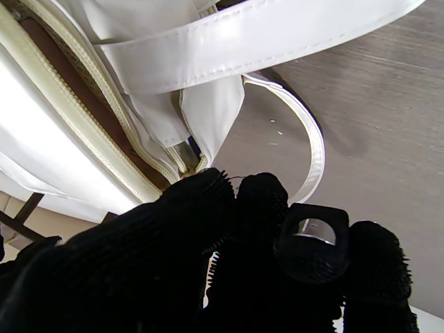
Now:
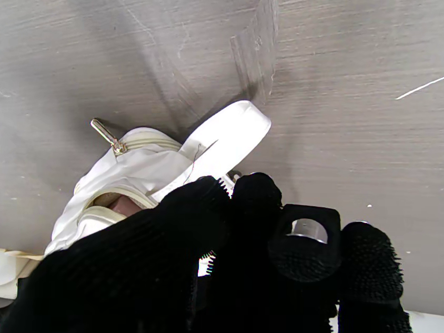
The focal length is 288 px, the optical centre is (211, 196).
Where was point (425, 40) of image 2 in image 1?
out of view
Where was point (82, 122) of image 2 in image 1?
out of view
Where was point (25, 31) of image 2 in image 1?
out of view
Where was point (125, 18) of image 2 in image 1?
out of view
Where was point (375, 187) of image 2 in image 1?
out of view
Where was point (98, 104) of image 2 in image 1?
out of view
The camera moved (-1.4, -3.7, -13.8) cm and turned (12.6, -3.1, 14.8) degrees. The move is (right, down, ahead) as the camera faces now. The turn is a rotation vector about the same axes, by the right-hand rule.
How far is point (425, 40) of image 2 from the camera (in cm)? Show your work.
Match in image 1: out of view, so can't triangulate
Depth: about 15.3 cm
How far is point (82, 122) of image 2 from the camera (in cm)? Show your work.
Match in image 1: out of view, so can't triangulate
Depth: about 28.8 cm
